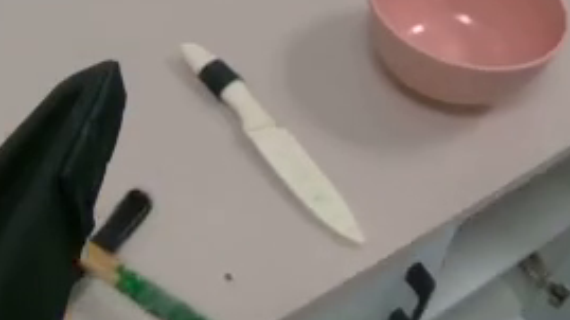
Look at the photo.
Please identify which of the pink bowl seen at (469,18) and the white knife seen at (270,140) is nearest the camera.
the white knife
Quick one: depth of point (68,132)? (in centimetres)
11.1 cm
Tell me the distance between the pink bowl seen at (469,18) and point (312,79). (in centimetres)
14.4 cm
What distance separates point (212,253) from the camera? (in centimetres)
42.8 cm
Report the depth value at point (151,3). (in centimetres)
56.6 cm
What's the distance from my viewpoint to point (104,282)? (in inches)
16.2 in
